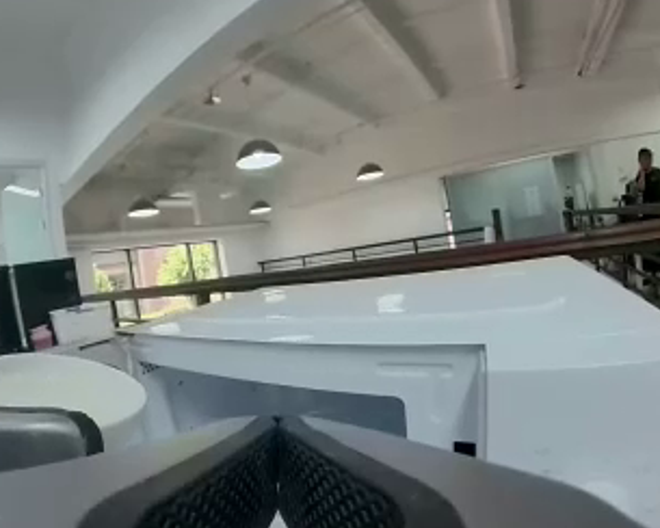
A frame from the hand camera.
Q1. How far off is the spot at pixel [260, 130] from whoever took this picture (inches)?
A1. 191.2 inches

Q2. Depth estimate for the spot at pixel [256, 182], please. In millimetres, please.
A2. 5881 millimetres

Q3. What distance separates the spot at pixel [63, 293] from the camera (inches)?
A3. 56.0 inches

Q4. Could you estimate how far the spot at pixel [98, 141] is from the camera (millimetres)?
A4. 2053 millimetres

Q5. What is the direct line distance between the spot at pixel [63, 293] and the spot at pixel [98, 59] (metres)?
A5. 1.983 metres

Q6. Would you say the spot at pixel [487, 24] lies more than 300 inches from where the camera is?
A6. nope

